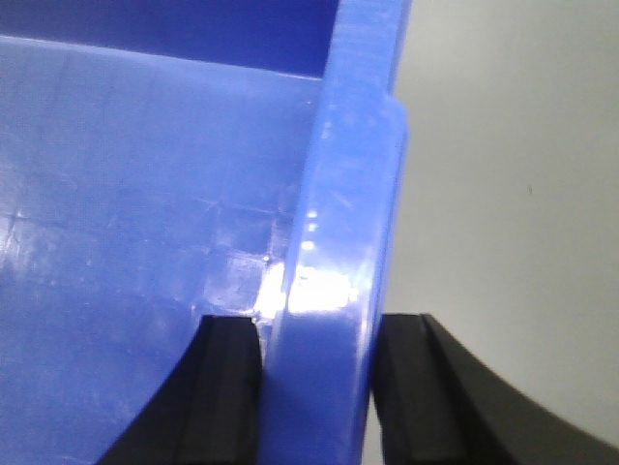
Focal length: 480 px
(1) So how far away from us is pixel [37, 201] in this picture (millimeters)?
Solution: 290mm
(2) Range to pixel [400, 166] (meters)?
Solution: 0.113m
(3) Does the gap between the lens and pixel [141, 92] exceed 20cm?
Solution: Yes
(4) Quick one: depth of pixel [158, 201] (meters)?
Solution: 0.276m
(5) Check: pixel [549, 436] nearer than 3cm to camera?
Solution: No
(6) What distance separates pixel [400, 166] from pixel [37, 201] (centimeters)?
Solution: 25.6cm
